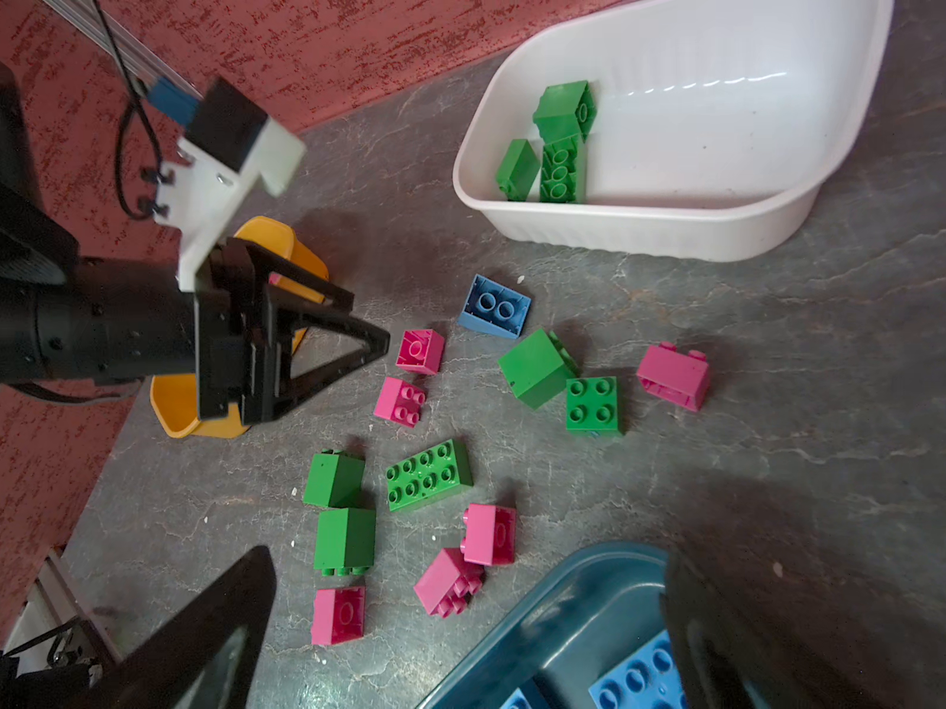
Q: Please give the horizontal and the vertical move that line up the jaws with the pink brick seen at column 452, row 579. Answer in centimeters.
A: Left 0.4 centimetres; down 14.2 centimetres
Q: Which way should the end effector shift to line up with the small green square brick seen at column 593, row 394, left or right?
A: Right
Q: How much more forward travel do the fingers need to be level with the small green square brick seen at column 593, row 394, in centimeters?
A: Roughly 14.6 centimetres
Q: I need the approach-axis distance from the fingertips to the pink brick seen at column 452, row 579. Answer in centimeters.
A: Roughly 9.5 centimetres
